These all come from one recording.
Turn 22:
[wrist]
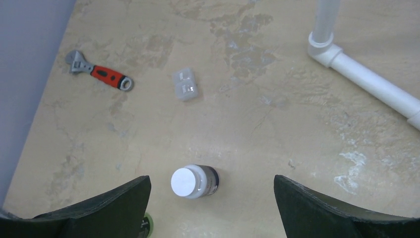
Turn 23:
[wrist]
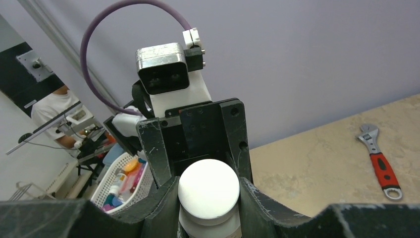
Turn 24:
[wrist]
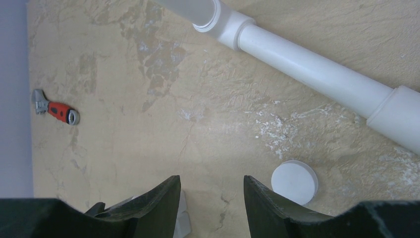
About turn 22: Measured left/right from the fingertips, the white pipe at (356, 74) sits 21.2 cm right.
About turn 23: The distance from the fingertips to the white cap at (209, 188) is 1.4 cm.
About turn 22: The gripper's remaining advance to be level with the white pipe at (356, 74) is 18.8 cm.
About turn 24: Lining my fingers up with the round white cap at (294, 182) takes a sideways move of 7.5 cm right.
